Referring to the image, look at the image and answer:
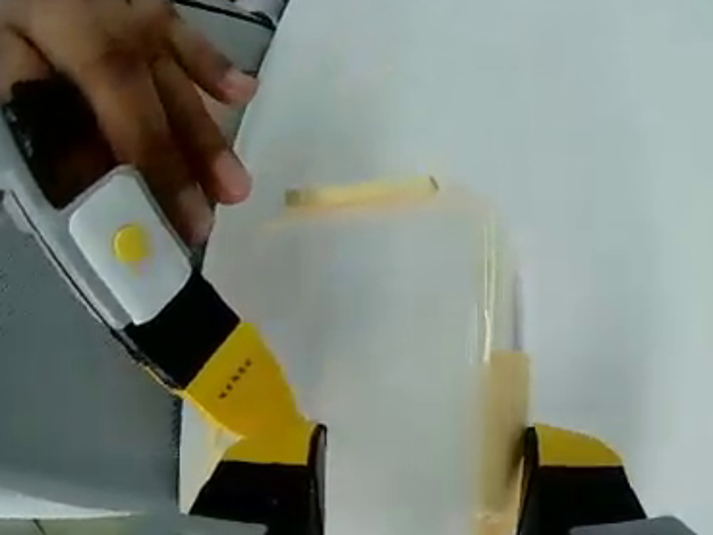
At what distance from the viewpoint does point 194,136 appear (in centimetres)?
10.5

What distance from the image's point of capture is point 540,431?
96 millimetres

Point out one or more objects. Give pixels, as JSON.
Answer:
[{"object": "clear container", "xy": [373, 315]}]

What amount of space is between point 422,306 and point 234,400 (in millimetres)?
121

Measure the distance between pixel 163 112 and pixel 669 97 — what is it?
24.9cm

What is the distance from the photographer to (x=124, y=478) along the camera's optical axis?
0.23 meters

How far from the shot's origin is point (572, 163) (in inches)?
7.35

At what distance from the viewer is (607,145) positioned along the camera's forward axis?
0.18 m

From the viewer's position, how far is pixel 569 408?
0.16 meters

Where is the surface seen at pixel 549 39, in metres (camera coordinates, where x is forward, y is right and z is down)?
(0.212, 0.122, -0.147)

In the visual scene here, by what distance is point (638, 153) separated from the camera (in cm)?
17.1

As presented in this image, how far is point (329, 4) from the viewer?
0.32 m

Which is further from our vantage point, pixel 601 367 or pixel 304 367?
pixel 304 367

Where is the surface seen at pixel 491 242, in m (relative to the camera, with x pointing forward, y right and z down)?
(0.196, 0.067, -0.012)

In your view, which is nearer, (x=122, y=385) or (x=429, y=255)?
(x=429, y=255)

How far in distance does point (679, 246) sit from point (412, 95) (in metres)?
0.18

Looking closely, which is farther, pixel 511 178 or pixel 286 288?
pixel 286 288

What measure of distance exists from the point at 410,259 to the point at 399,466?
10.7cm
